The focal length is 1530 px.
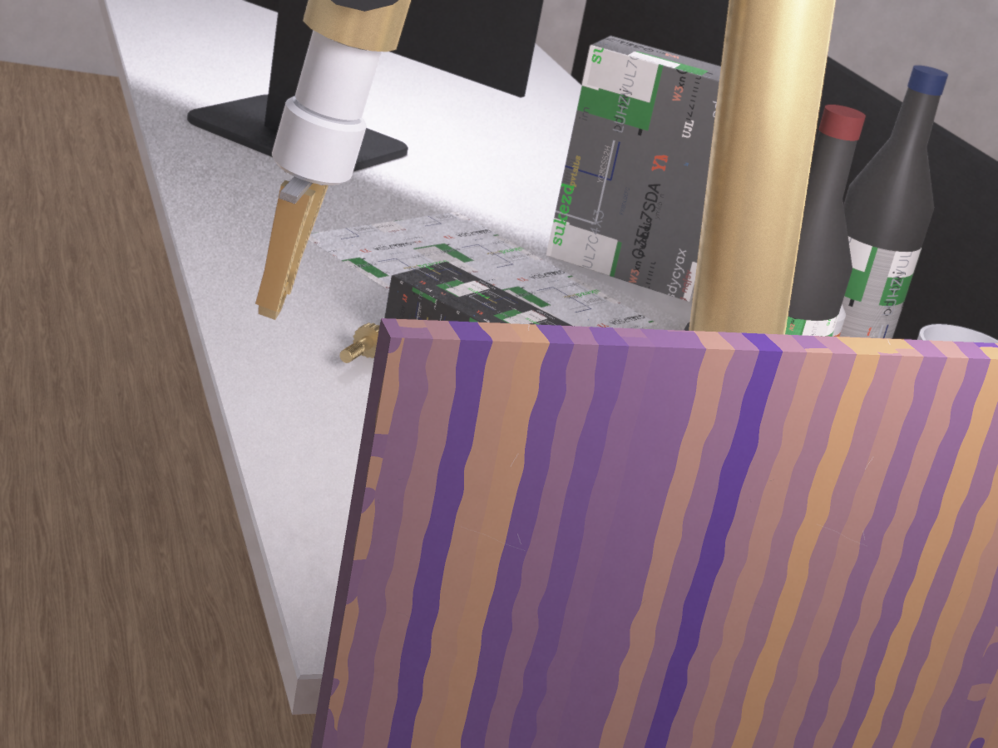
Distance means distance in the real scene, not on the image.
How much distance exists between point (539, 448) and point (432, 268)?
605 millimetres

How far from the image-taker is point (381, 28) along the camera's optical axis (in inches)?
39.80

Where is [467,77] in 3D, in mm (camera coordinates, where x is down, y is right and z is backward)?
(-317, -33, -1637)

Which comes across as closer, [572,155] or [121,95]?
[572,155]

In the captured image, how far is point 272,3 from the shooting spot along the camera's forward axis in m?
1.746

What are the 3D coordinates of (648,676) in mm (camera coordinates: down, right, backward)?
(166, 82, -841)

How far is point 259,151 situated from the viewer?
1.714 meters

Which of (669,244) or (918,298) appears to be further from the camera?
(918,298)

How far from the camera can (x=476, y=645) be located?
79.5cm

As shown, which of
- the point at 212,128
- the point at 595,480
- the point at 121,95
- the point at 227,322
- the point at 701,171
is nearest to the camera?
the point at 595,480

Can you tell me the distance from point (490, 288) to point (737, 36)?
405 millimetres

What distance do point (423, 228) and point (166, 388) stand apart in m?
1.200

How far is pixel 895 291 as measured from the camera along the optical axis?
1.351m

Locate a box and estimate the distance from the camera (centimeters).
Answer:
(638, 167), 151.7 centimeters

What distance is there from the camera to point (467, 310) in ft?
4.149

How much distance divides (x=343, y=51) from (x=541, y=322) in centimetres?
33.5

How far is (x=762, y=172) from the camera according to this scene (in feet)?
3.246

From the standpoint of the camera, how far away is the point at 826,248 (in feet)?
3.707
